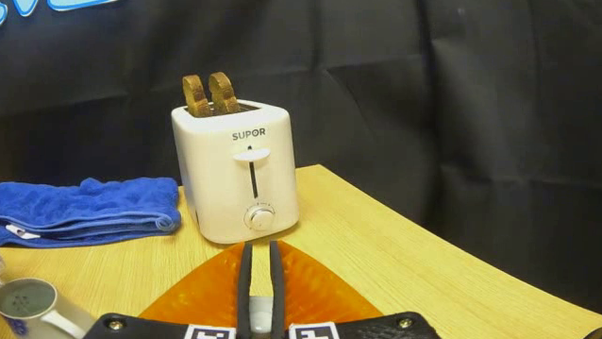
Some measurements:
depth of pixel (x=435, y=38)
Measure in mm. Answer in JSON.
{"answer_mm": 445}

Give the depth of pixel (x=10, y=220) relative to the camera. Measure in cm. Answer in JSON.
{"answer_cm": 27.0}

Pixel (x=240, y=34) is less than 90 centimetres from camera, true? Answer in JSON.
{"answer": true}

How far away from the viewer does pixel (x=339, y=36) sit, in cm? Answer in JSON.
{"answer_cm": 53.5}

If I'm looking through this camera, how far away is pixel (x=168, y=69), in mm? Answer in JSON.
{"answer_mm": 448}

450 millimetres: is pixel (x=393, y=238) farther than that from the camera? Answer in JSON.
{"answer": false}

